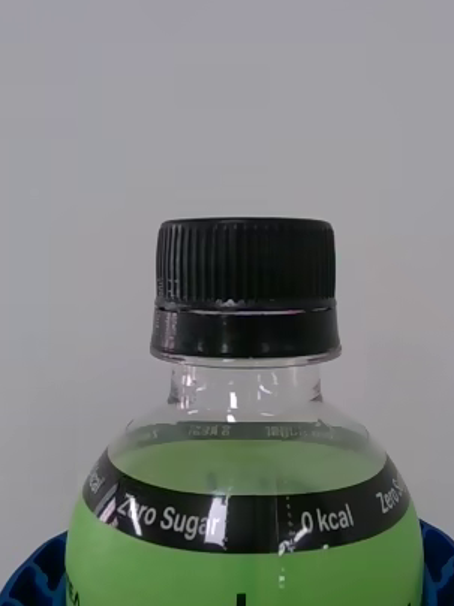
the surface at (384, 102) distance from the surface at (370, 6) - 2.4 in
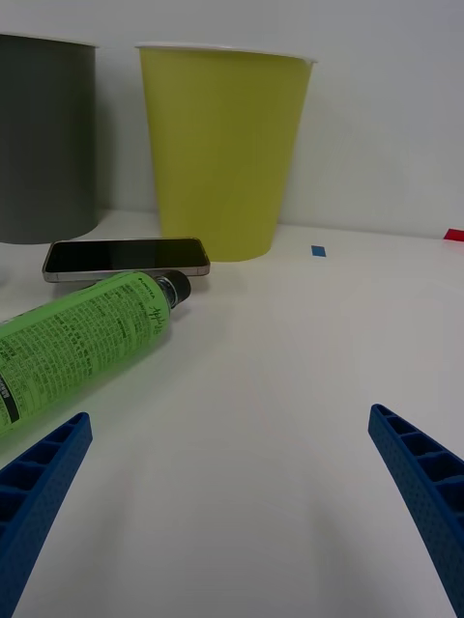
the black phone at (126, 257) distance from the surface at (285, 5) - 15.5 in
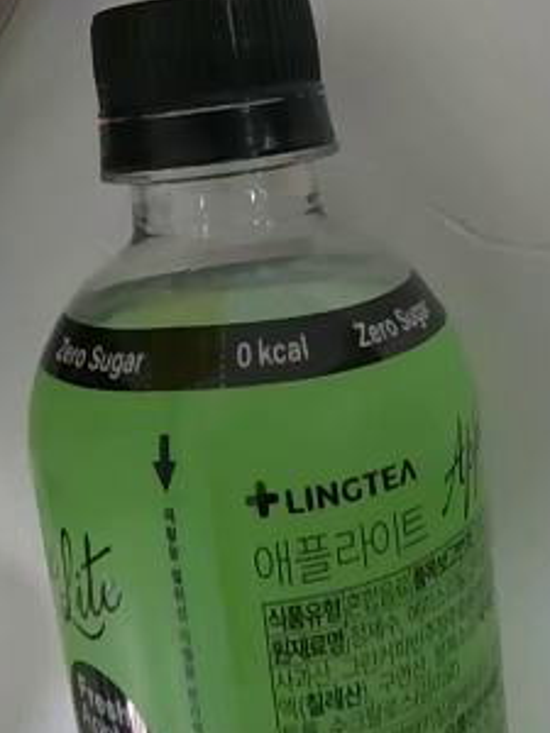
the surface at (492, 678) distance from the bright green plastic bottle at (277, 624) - 1.5 in
